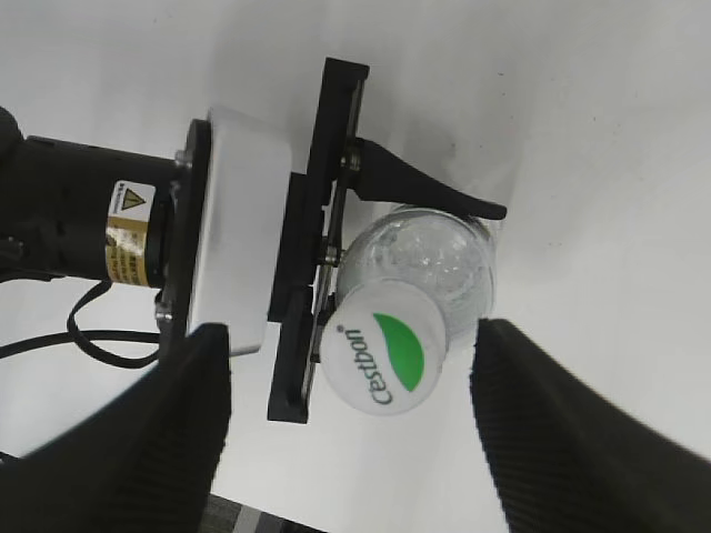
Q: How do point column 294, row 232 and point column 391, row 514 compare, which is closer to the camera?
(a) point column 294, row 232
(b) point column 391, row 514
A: a
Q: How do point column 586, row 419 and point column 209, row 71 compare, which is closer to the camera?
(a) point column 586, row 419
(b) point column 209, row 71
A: a
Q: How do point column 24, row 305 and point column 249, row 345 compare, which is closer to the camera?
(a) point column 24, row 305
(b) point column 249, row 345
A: b
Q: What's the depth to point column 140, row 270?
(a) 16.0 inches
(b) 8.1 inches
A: b
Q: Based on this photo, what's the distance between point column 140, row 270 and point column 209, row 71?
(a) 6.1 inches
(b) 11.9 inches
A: a
